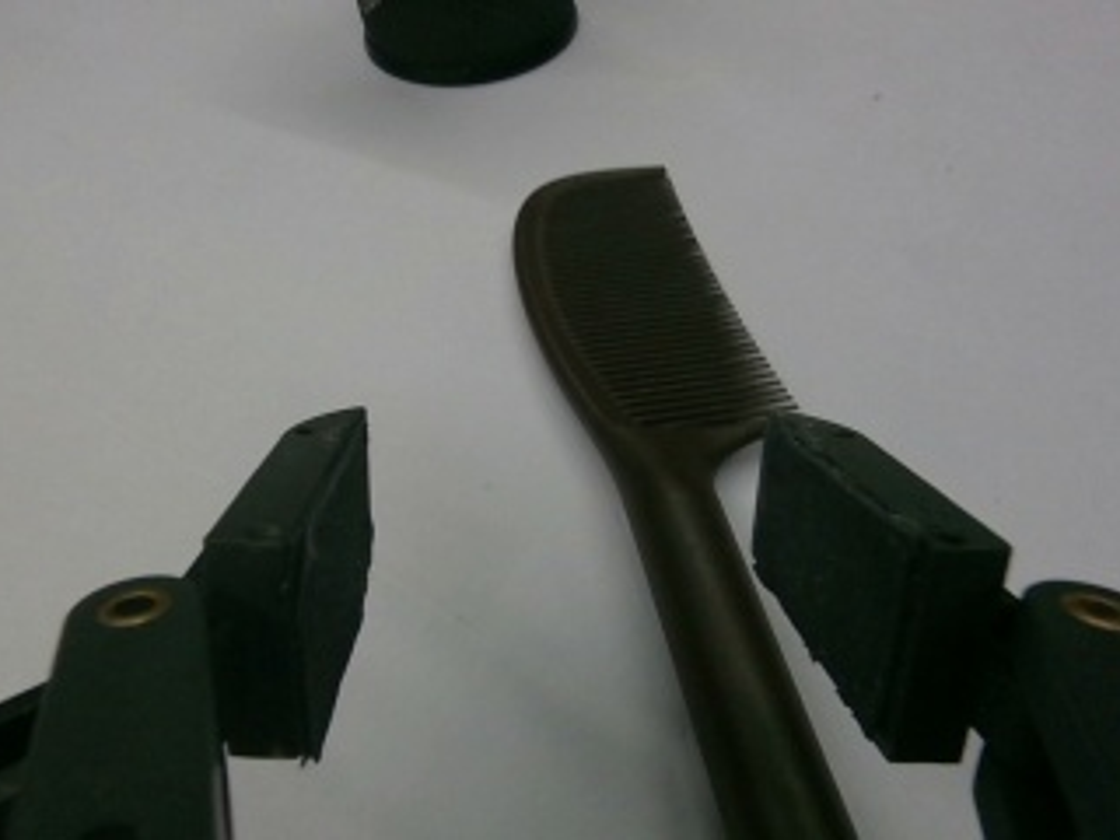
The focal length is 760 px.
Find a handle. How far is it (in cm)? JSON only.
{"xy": [775, 792], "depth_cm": 11.6}
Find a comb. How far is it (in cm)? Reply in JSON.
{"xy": [673, 390], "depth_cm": 17.3}
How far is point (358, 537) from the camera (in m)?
0.09
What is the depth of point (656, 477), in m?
0.15
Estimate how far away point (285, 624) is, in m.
0.07
